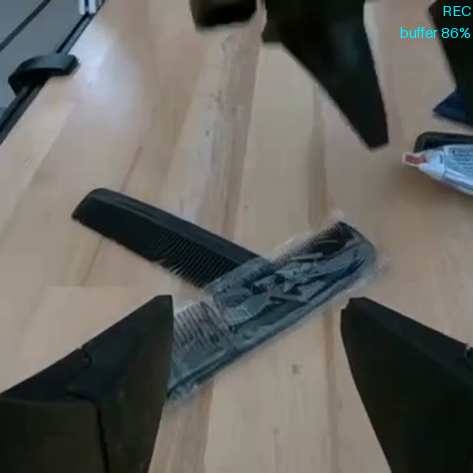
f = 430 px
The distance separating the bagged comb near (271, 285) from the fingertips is 8.2 centimeters.
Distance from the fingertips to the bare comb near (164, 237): 12.1 centimeters.
